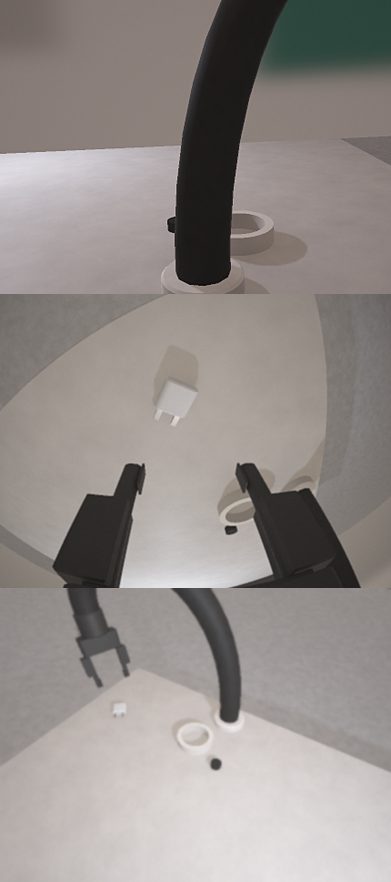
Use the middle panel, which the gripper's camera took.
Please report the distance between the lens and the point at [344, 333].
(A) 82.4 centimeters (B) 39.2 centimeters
A
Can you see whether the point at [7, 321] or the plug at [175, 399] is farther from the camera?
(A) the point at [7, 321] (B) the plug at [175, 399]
A
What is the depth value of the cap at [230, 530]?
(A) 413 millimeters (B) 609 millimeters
A
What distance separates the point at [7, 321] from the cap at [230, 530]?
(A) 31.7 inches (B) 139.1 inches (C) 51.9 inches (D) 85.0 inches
C
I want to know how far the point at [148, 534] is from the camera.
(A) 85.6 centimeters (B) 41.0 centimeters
B
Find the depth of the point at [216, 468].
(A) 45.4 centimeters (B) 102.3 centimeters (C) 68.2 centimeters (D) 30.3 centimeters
D
